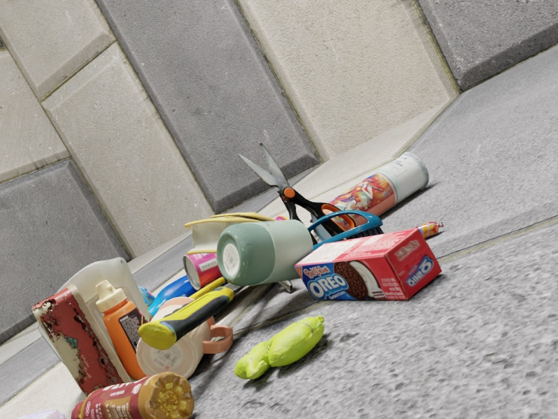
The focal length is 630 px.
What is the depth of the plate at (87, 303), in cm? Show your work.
Opposite edges: (59, 288), (118, 361)
True size parallel to the image plane: about 14.6 cm
Size in the image = sqrt((118 - 59)^2 + (361 - 288)^2) = 94 px
Depth = focal length * true size / size in the image = 630 * 14.6 / 94 = 97.9 cm
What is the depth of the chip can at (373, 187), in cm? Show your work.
Opposite edges: (338, 208), (419, 157)
True size parallel to the image plane: about 16.4 cm
Size in the image = sqrt((419 - 338)^2 + (208 - 157)^2) = 96 px
Depth = focal length * true size / size in the image = 630 * 16.4 / 96 = 107.6 cm
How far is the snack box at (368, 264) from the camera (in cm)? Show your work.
Opposite edges: (303, 281), (436, 259)
True size parallel to the image plane: about 15.6 cm
Size in the image = sqrt((436 - 303)^2 + (281 - 259)^2) = 135 px
Depth = focal length * true size / size in the image = 630 * 15.6 / 135 = 72.8 cm
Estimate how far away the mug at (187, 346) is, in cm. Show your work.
Opposite edges: (192, 299), (141, 368)
True size parallel to the image plane: about 11.2 cm
Size in the image = sqrt((192 - 141)^2 + (368 - 299)^2) = 86 px
Depth = focal length * true size / size in the image = 630 * 11.2 / 86 = 82.0 cm
